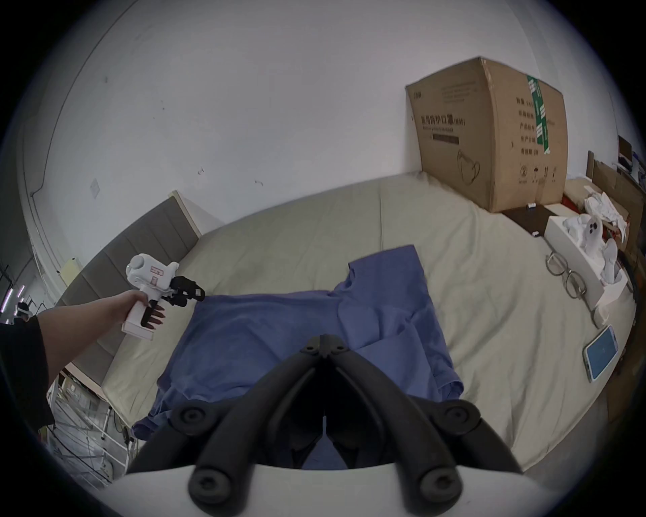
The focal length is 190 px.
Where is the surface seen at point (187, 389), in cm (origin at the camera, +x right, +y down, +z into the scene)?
(-28.7, 27.7, 27.3)

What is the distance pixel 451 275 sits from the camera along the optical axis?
0.330 metres

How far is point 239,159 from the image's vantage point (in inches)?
36.44

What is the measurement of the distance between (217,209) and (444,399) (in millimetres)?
1361

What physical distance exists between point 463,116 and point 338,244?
2.043ft

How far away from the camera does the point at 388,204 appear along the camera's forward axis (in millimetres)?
659

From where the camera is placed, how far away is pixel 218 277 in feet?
1.972

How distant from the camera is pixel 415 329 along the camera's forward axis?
26.9 cm

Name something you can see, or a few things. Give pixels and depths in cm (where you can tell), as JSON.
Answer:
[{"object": "white box", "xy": [577, 251]}, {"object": "cardboard carton", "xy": [489, 133]}, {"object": "short-sleeved shirt", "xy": [287, 335], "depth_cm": 34.0}, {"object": "phone", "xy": [602, 351]}]

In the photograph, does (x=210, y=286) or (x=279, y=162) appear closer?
(x=210, y=286)

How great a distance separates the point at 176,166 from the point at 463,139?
1.524 meters

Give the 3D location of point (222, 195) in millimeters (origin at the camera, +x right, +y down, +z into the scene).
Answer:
(-625, -396, 1051)

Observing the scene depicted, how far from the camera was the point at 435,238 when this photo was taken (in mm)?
435

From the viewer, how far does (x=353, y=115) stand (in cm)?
79.0

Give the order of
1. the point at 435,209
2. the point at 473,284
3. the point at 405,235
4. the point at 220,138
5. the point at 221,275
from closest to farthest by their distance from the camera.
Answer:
the point at 473,284
the point at 405,235
the point at 435,209
the point at 221,275
the point at 220,138

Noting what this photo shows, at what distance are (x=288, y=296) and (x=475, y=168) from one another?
2.344 ft

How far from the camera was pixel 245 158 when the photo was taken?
3.034 feet

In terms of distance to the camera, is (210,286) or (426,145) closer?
(210,286)
